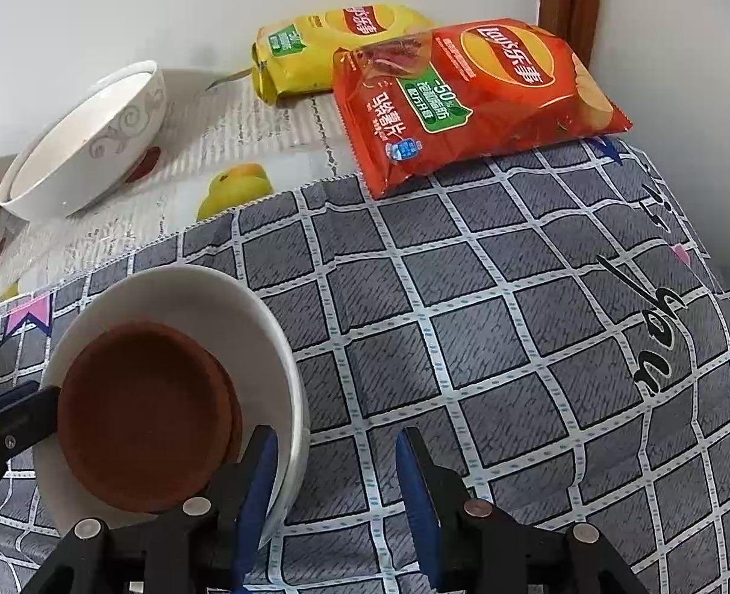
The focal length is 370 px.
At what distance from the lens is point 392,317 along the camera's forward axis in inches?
6.69

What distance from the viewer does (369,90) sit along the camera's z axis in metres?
0.19

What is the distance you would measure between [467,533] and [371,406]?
9.4 cm

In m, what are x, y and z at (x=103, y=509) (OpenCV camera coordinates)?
(-0.102, 0.080, 0.100)

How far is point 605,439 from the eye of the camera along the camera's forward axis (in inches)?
4.78

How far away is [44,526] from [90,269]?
7.22 inches

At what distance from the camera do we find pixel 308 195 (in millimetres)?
214

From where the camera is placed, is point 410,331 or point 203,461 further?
point 410,331

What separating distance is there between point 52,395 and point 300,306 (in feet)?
0.41

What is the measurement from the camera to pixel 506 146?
0.664ft

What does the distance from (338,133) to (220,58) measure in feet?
0.71

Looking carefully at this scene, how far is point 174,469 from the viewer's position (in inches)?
4.34

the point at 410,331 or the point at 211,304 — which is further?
the point at 410,331

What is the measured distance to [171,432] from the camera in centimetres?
11.7

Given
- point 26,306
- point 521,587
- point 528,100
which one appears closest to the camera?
point 521,587

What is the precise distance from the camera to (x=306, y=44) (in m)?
0.25

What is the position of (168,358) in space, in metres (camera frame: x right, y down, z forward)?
(-0.073, 0.022, 0.124)

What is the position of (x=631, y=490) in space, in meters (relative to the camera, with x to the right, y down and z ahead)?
(0.124, 0.081, 0.119)

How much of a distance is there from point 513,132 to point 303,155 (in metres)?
0.14

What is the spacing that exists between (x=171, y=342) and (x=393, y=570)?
124mm

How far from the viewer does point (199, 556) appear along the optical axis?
0.183 feet

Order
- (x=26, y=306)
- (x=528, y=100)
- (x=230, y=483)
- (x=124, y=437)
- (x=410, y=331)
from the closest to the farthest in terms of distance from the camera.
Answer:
1. (x=230, y=483)
2. (x=124, y=437)
3. (x=410, y=331)
4. (x=528, y=100)
5. (x=26, y=306)

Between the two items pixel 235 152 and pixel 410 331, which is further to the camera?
pixel 235 152
